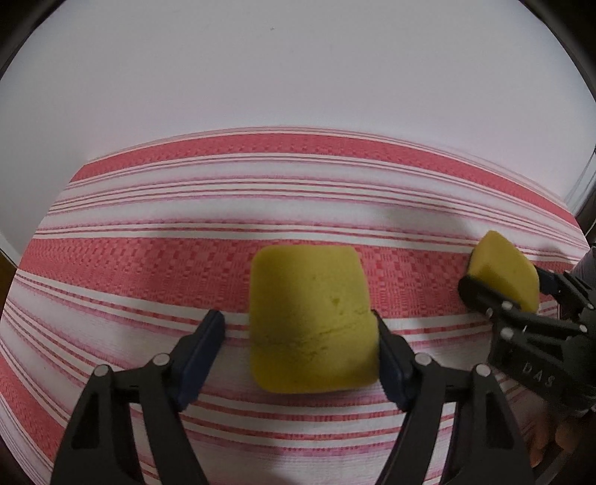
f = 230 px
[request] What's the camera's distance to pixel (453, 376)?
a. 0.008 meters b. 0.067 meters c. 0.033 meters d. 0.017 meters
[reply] b
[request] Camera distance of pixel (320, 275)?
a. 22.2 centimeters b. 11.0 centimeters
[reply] b
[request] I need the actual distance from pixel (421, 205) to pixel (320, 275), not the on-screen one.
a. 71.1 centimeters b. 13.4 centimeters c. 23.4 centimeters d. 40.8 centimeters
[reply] b
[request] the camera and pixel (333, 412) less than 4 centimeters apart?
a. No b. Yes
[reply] a
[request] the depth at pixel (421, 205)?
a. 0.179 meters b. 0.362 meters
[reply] a
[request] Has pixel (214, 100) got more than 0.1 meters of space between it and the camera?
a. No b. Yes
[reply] b
